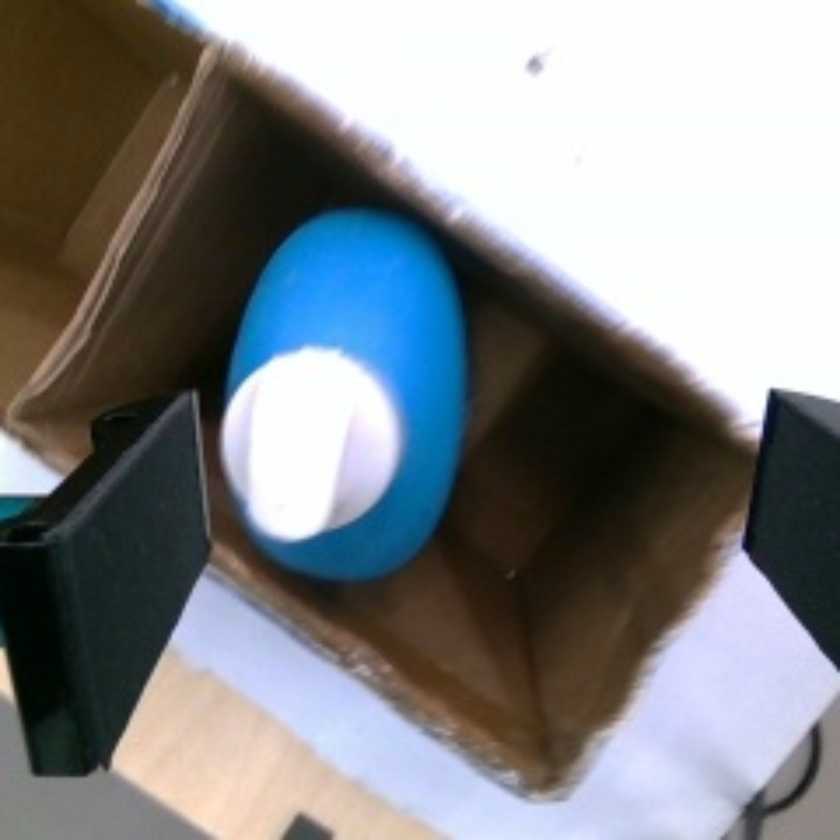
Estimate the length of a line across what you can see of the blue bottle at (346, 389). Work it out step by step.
Actual span ≈ 8.8 cm
Edge pixels: (332, 579), (361, 206)
Apparent span = √((361 − 332)² + (579 − 206)²) = 374 px
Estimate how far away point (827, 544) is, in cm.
8.8
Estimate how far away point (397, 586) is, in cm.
23.0
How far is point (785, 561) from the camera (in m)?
0.10
